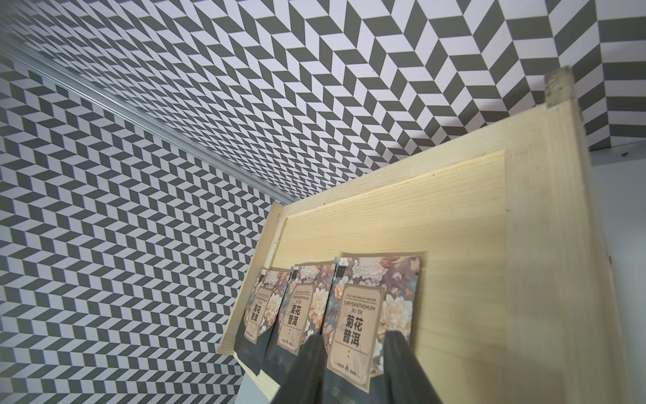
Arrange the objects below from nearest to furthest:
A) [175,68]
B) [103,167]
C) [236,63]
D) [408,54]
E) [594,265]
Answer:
[594,265] < [408,54] < [236,63] < [175,68] < [103,167]

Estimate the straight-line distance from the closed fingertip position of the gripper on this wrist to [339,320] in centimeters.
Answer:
5.9

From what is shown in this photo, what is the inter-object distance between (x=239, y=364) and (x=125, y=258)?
1.456ft

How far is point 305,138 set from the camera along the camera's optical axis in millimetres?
459

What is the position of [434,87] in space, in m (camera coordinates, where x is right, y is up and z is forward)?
(0.119, 0.139, 0.273)

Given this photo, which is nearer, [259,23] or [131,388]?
[259,23]

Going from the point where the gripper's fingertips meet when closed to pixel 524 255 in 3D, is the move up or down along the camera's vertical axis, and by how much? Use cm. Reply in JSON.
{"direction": "up", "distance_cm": 3.4}

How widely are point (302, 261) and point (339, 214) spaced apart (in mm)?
58

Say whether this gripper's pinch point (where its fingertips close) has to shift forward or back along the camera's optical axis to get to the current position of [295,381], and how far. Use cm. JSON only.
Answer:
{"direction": "back", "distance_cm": 3.1}

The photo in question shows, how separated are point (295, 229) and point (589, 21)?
312 millimetres

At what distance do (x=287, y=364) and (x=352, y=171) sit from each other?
40.5 cm

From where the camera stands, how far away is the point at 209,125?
0.54 meters

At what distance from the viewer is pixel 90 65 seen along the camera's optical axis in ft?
1.52

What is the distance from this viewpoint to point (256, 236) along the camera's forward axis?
78.1 centimetres

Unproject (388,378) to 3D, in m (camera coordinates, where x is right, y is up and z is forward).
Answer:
(0.018, -0.056, 0.081)

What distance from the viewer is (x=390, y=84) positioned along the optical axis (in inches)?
11.35

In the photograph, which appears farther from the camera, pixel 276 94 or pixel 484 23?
pixel 276 94

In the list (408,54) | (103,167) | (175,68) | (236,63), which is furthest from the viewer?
(103,167)

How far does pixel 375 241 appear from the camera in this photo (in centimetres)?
16.2

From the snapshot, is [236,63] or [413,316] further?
[236,63]

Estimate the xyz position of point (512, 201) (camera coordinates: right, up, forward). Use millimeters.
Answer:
(79, 4, 101)

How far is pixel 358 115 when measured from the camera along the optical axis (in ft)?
1.16

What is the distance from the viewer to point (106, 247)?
543 mm

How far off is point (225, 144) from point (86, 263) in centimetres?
40.6

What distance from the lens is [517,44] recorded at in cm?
20.9

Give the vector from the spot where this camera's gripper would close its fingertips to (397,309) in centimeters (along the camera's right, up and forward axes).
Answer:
(3.2, 0.1, 2.7)

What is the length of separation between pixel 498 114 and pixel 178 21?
0.43m
